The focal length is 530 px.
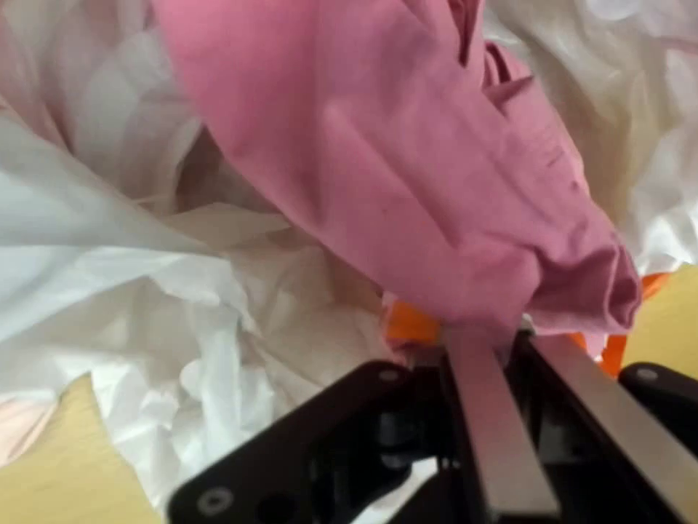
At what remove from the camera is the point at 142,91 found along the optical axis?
255mm

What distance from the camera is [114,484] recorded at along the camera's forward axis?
1.275 ft

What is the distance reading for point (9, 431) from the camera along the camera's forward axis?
1.118 feet

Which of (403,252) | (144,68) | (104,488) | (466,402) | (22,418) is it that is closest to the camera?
(466,402)

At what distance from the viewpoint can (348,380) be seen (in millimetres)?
117

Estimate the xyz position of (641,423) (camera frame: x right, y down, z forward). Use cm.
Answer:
(5.3, 2.9, 9.3)

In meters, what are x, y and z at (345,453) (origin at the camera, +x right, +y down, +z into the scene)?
(-0.001, 0.037, 0.103)

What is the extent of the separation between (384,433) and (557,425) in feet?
0.126

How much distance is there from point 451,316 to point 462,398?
0.044 metres

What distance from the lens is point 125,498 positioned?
0.396 m

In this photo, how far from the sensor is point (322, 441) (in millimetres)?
97

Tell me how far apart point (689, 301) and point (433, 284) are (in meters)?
0.381

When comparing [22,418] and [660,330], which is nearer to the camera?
[22,418]

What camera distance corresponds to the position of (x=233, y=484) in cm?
8.6

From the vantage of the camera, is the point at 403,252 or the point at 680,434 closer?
the point at 680,434

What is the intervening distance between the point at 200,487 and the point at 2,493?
0.375 m

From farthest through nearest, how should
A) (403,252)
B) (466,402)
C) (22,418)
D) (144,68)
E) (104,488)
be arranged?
1. (104,488)
2. (22,418)
3. (144,68)
4. (403,252)
5. (466,402)

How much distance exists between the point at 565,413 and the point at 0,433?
0.352 meters

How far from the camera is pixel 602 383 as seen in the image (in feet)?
0.353

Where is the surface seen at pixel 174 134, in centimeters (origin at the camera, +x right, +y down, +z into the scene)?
(-8.5, -6.3, 26.9)

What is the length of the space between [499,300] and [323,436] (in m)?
0.067

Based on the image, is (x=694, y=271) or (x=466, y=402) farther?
(x=694, y=271)

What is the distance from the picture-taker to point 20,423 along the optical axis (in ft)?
1.117
